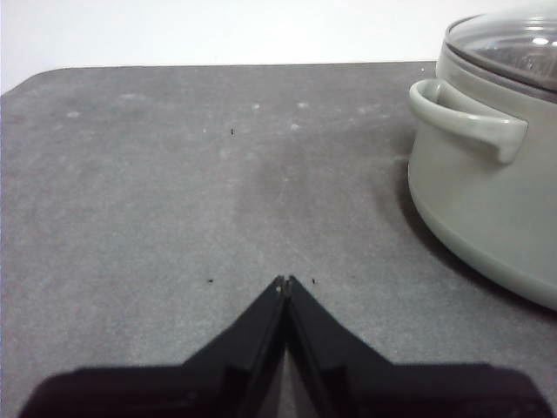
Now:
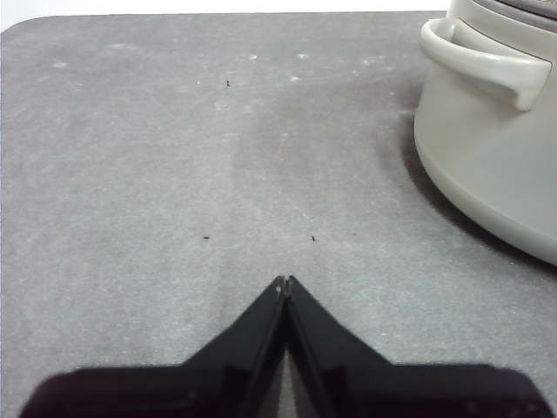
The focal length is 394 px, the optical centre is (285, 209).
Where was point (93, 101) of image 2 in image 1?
[104, 149]
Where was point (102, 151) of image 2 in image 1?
[112, 196]
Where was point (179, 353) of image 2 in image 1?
hidden
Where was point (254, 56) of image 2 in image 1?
[257, 105]
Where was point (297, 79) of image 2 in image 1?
[297, 127]
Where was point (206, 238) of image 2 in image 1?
[210, 281]
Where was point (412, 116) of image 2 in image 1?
[406, 162]
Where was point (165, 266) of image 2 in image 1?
[171, 309]
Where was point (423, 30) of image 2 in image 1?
[411, 92]
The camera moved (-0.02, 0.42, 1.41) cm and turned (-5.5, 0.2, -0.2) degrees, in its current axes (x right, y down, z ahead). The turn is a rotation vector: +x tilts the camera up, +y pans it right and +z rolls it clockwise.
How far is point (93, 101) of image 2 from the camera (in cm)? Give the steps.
In image 1: (104, 149)
Lens distortion: small
Corrected for the turn = (104, 149) rotated by (5.5, -0.2, 0.2) degrees = (99, 109)
Shift in y = 109 - 101 = 8 px, too small to triangulate
Estimated depth ≈ 41.3 cm
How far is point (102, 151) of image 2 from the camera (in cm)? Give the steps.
In image 1: (112, 196)
Lens distortion: small
Corrected for the turn = (112, 196) rotated by (5.5, -0.2, 0.2) degrees = (109, 157)
Shift in x = 109 - 102 = 7 px, too small to triangulate
Estimated depth ≈ 34.3 cm
